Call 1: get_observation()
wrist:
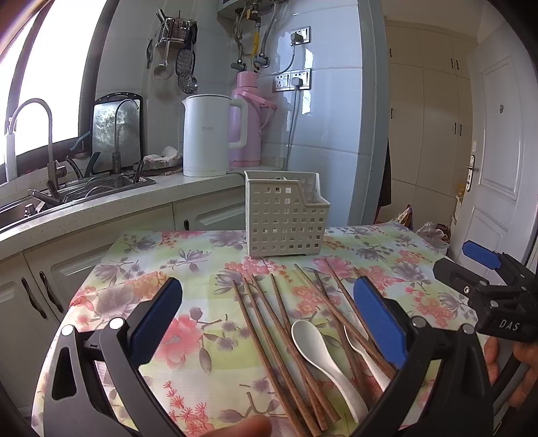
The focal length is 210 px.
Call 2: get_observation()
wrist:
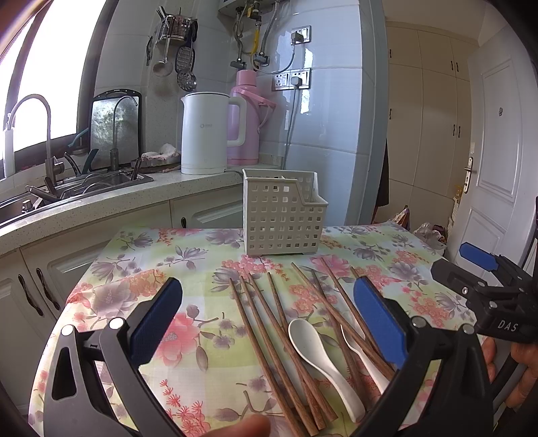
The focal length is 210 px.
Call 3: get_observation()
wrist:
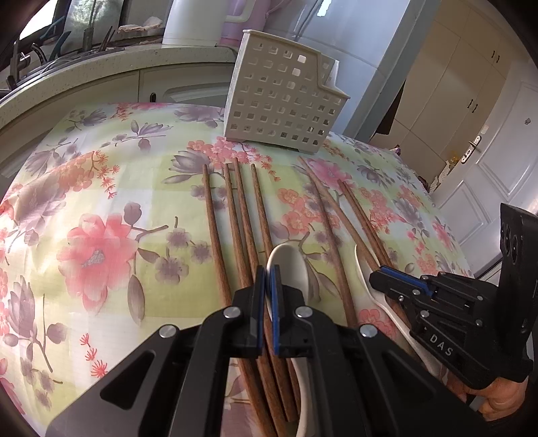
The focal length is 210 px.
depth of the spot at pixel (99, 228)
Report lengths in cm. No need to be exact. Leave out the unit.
13
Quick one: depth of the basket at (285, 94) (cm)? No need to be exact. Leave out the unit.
21
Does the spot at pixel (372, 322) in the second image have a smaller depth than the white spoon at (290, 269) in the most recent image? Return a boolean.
true
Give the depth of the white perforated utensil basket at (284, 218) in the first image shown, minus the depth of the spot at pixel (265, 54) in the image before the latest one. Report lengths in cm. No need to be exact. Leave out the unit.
-33
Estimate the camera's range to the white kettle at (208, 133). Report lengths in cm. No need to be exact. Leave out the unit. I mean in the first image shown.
55
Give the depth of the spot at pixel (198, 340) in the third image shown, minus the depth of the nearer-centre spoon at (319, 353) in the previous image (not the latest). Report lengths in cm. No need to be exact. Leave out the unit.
-13
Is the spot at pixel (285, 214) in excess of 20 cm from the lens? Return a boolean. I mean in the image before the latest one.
true
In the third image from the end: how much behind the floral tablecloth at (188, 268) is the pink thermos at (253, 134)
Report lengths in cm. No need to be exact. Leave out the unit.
42
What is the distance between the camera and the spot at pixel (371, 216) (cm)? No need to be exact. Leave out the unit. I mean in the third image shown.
25
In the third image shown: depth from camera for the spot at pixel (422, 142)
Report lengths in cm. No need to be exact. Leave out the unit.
165
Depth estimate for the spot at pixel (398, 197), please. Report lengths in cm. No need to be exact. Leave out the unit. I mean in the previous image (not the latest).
202
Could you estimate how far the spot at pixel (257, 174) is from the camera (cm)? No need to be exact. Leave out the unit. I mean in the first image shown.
39
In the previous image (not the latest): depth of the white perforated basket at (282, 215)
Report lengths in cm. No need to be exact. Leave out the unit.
36
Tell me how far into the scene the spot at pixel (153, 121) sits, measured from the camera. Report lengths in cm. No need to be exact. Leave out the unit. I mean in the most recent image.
24
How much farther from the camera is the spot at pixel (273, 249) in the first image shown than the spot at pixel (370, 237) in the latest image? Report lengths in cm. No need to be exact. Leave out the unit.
15
